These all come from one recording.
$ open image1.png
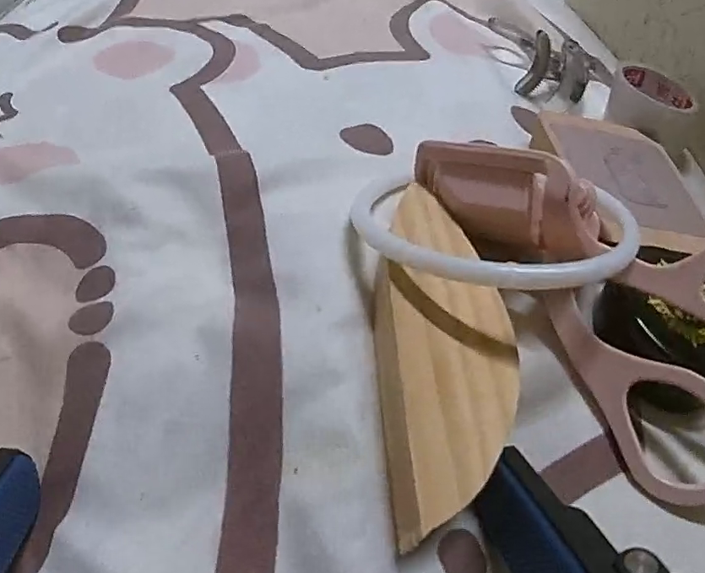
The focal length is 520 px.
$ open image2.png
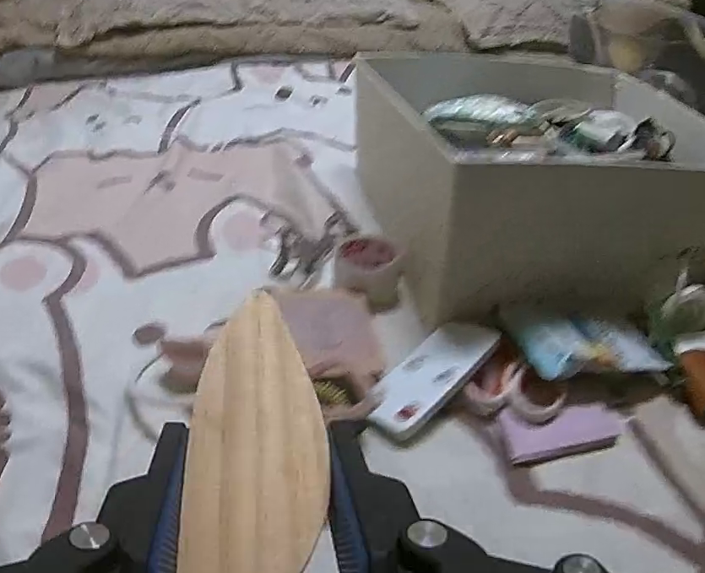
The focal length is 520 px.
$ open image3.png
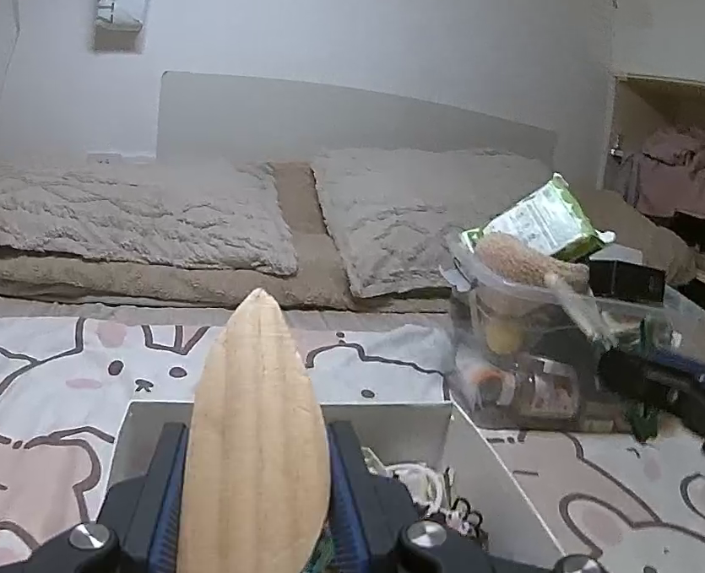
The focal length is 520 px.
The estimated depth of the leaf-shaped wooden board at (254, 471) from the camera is 9.9 centimetres.
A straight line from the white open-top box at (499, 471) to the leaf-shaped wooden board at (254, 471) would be 35.7 centimetres long.
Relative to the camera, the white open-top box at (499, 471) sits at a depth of 40.4 centimetres.
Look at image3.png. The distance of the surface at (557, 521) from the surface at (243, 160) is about 106.5 centimetres.
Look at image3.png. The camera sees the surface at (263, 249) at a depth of 93.0 centimetres.
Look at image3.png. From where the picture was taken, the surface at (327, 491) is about 9.7 centimetres away.
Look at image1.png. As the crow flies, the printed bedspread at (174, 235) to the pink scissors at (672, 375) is 13.9 centimetres.
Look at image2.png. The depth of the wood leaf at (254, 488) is 9.5 centimetres.
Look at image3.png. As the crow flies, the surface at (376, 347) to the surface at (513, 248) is 28.7 centimetres.
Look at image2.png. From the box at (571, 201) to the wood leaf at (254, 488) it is 23.9 centimetres.
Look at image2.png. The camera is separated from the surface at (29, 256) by 34.3 centimetres.
